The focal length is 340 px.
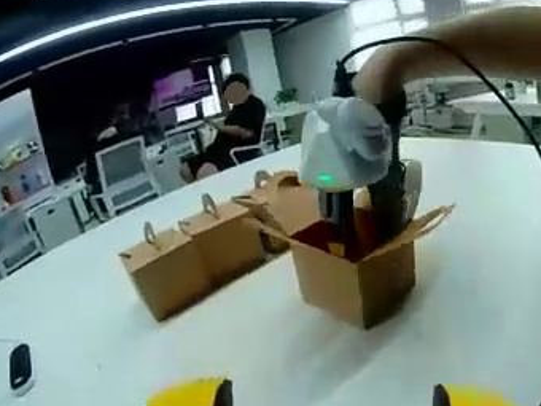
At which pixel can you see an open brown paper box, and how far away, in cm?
(360, 277), 29.6 cm

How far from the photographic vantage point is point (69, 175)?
4441 millimetres

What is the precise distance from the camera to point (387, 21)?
4.64 meters

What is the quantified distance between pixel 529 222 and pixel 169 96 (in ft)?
11.14

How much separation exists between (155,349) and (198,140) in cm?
432.4

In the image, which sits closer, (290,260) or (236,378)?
(236,378)

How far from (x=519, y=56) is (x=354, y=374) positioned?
0.33 metres

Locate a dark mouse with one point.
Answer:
(21,368)

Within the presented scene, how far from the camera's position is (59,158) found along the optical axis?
4335 millimetres

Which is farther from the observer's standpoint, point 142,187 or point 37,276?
point 142,187

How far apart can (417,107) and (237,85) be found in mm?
3039

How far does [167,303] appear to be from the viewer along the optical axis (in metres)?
0.42

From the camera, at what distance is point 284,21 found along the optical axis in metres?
6.03

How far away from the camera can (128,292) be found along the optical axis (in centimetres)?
52.8

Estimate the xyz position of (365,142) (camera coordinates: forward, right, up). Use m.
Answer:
(0.236, 0.068, 0.045)

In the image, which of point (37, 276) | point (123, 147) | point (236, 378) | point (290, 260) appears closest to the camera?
point (236, 378)

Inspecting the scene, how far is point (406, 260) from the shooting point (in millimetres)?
334

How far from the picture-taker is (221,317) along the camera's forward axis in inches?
15.57

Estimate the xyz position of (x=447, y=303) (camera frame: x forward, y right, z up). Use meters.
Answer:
(0.304, 0.183, -0.104)

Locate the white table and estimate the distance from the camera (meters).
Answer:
[268, 381], 0.278 meters
